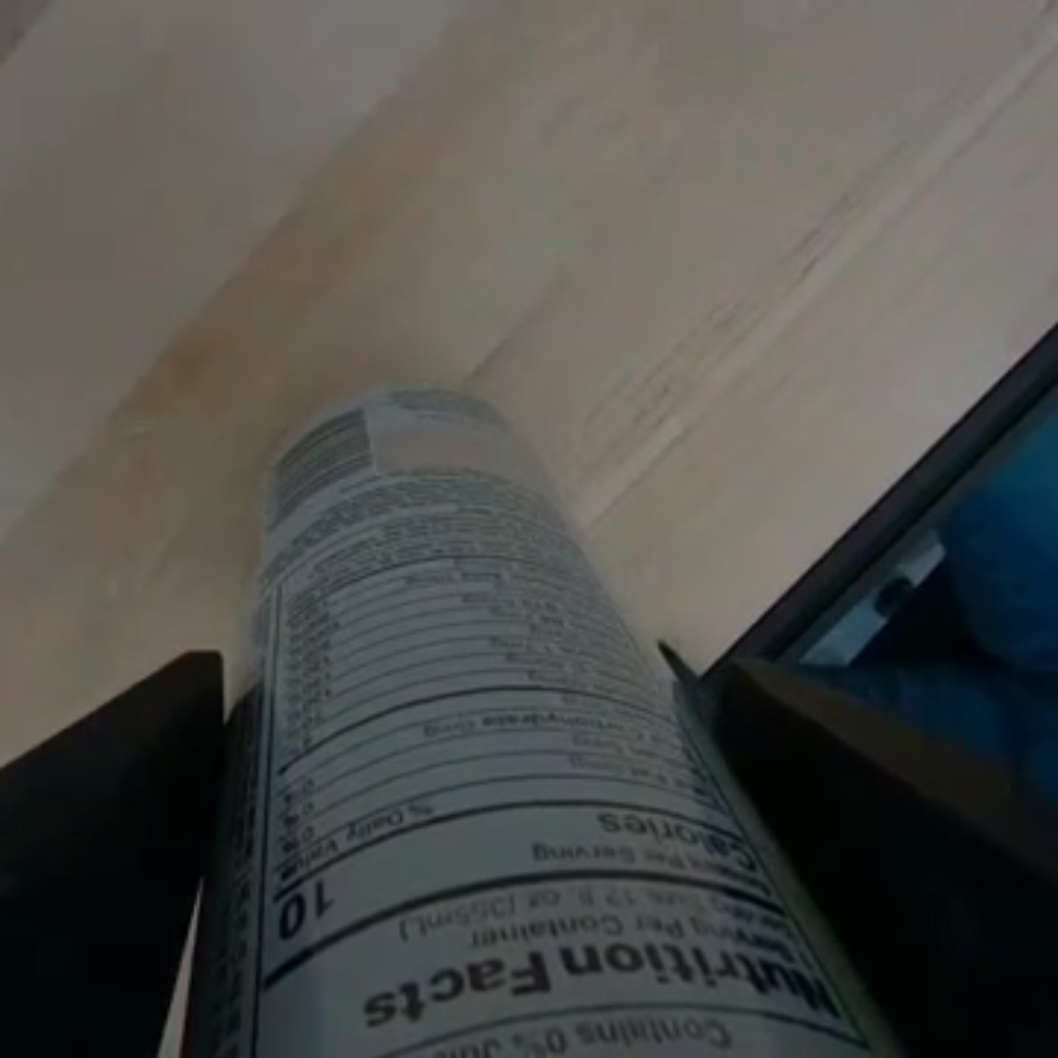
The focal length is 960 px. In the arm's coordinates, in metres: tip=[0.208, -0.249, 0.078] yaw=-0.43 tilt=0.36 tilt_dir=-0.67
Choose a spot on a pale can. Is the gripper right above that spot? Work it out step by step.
Pale can: at (445, 636)
Going straight down, the gripper lands at: (307, 465)
Error right in the picture ≈ -0.009 m (as if seen from straight overhead; perspective puts the point's pixel right of the landing spot)
Error up in the picture ≈ 0.015 m (as if seen from straight overhead; perspective puts the point's pixel below the landing spot)
Picture right, in the arm's axes = (cos(yaw), sin(yaw)) = (cos(-0.43), sin(-0.43)) = (0.909, -0.417)
Picture up, in the arm's axes = (-sin(yaw), cos(yaw)) = (0.417, 0.909)
Move = error right × picture right + error up × picture up = -0.009 × (0.909, -0.417) + 0.015 × (0.417, 0.909) = (-0.002, 0.017) m
Target = tip + move = (0.208, -0.249) + (-0.002, 0.017) = (0.206, -0.232) m
Distance to move = √((-0.002)² + 0.017²) = 0.017 m
Lined up (within 0.02 m)? 0.017 < 0.02, so yes
